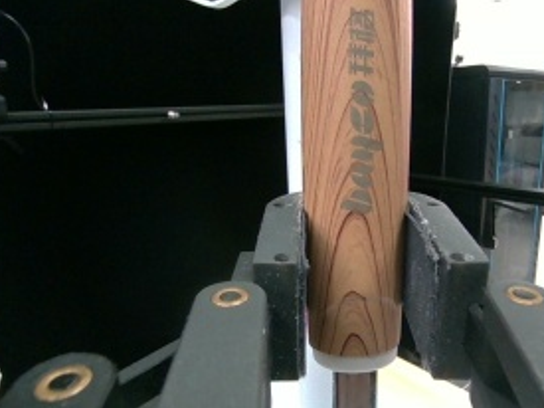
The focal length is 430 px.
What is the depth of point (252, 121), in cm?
126.5
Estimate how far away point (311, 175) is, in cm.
9.4
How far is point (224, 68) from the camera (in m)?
1.182
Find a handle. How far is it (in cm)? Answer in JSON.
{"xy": [355, 12], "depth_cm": 8.5}
